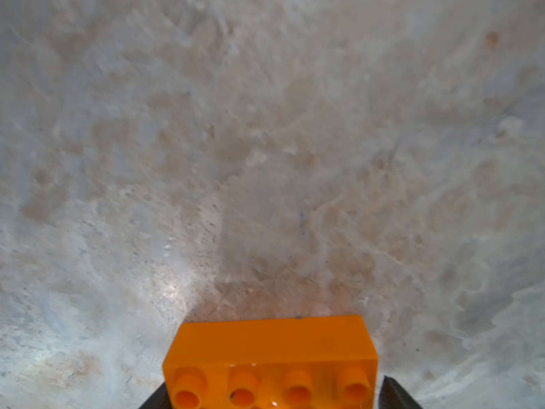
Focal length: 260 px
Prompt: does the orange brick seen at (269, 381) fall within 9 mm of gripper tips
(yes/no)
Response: no

